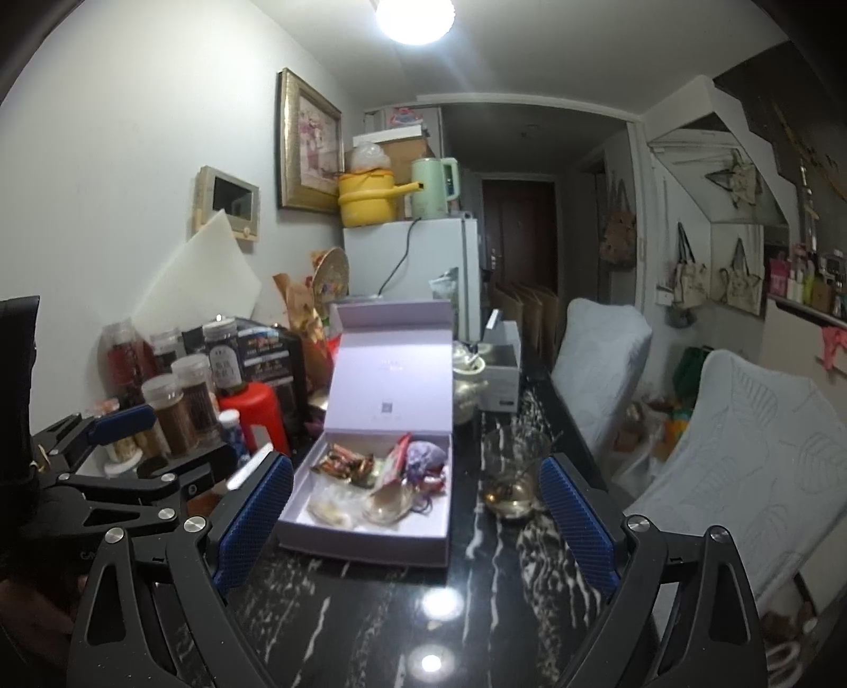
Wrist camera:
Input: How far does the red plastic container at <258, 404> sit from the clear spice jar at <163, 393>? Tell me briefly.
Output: It comes to 16.0 centimeters.
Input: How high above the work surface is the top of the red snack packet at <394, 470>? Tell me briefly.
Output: Its top is 7.0 centimeters up.
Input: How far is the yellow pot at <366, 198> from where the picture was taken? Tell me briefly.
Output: The camera is 107.3 centimeters from the yellow pot at <366, 198>.
